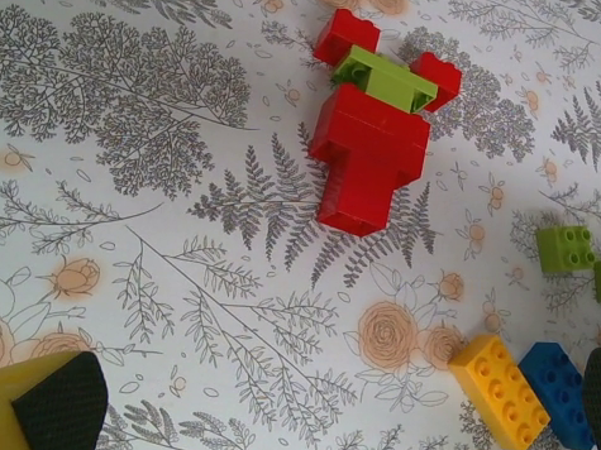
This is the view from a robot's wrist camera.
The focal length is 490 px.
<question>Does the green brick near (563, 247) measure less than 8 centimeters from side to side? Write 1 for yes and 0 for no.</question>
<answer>1</answer>
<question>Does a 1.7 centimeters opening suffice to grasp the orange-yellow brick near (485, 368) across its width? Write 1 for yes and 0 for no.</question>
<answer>0</answer>
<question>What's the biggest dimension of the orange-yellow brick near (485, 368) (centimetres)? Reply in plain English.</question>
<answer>It's about 6.6 centimeters long.</answer>
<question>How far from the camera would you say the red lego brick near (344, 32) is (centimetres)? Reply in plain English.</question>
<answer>The depth is 30.5 centimeters.</answer>
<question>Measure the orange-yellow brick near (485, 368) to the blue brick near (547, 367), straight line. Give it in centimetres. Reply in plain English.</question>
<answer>About 5.1 centimeters.</answer>
